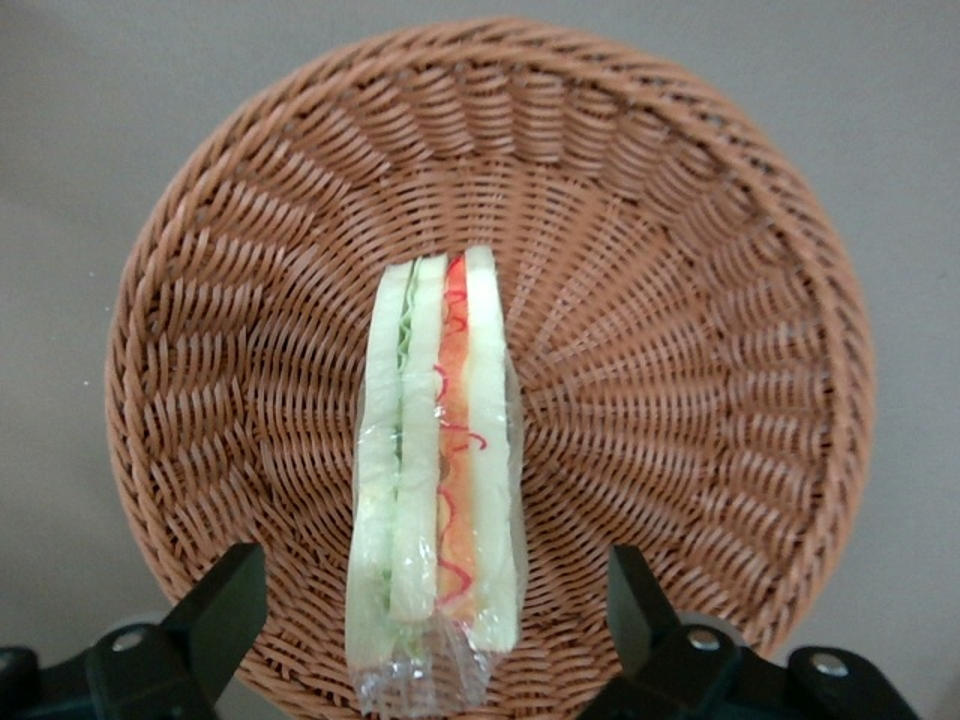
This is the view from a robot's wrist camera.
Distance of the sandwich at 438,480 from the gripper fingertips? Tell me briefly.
0.8 inches away.

